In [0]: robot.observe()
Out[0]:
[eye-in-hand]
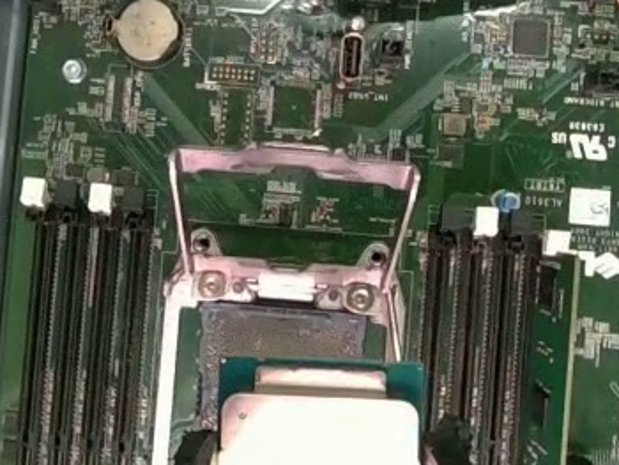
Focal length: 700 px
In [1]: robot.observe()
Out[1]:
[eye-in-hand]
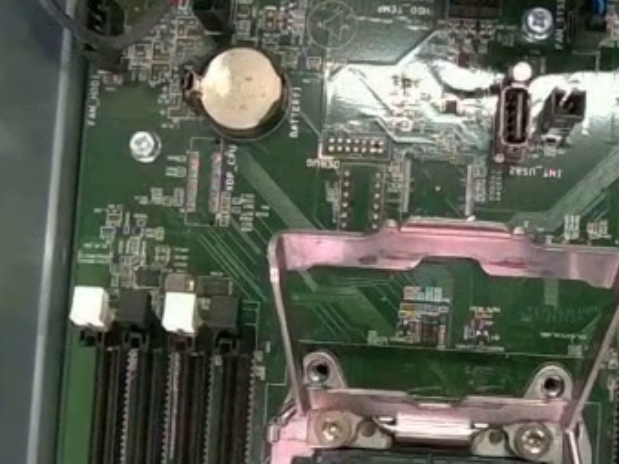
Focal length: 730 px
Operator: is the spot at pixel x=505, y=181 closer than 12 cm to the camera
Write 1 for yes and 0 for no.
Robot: 0
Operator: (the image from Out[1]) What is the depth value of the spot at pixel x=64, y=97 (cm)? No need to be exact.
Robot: The range from the camera to the spot at pixel x=64, y=97 is 19 cm.
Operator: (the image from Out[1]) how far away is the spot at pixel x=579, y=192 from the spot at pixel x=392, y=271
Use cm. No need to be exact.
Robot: The spot at pixel x=392, y=271 and the spot at pixel x=579, y=192 sit about 5 cm from each other.
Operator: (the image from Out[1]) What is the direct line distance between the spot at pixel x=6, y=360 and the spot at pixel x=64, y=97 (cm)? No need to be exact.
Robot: Straight-line distance, the spot at pixel x=6, y=360 to the spot at pixel x=64, y=97: 6 cm.
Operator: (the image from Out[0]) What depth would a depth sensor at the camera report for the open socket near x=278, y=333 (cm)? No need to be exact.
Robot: Looking through the camera, the open socket near x=278, y=333 is about 22 cm away.
